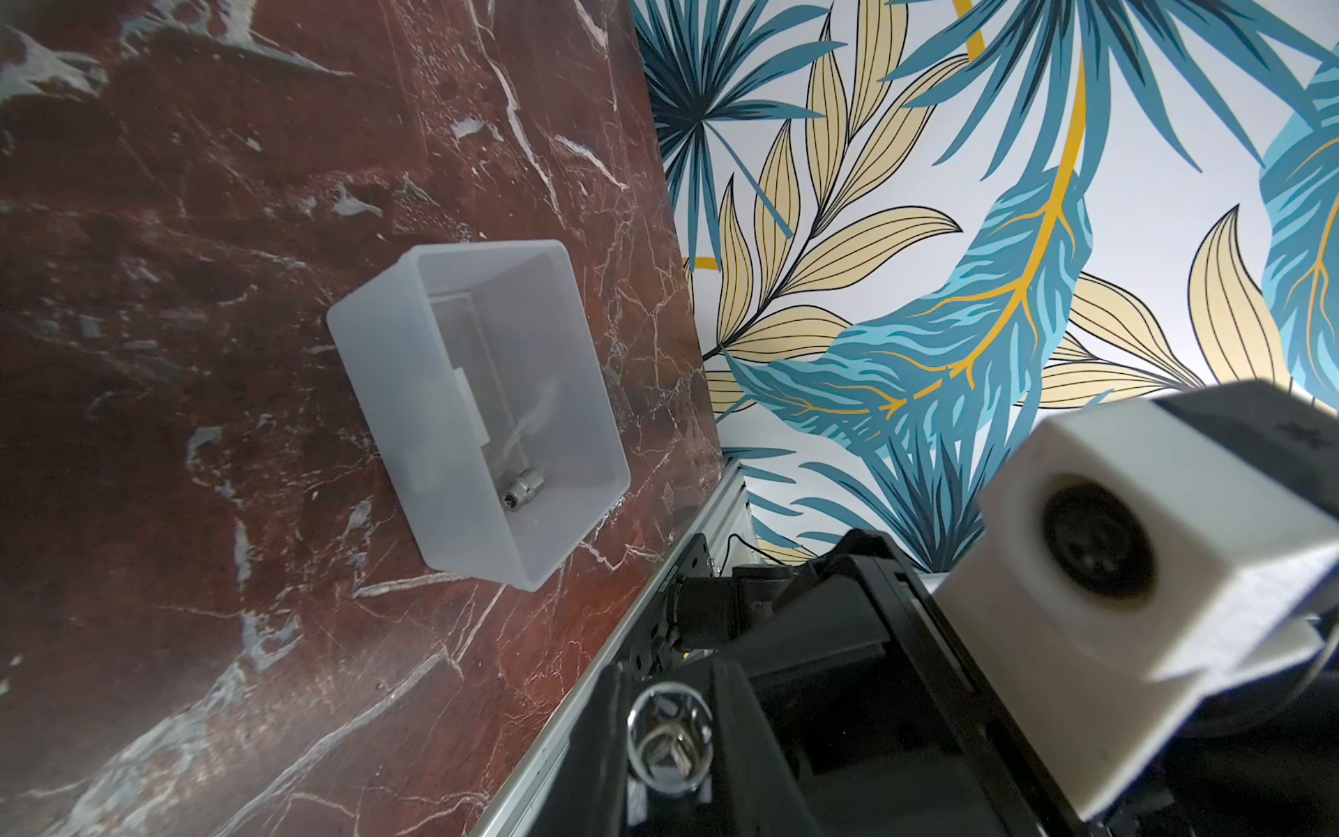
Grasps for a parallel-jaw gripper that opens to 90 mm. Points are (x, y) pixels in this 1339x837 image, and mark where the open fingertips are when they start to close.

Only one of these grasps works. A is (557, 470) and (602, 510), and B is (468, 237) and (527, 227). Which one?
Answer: A

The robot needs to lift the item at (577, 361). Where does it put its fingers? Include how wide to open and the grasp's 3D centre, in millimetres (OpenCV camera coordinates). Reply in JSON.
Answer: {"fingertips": [[395, 217], [441, 317]], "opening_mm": 43, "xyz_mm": [-113, -63, 214]}

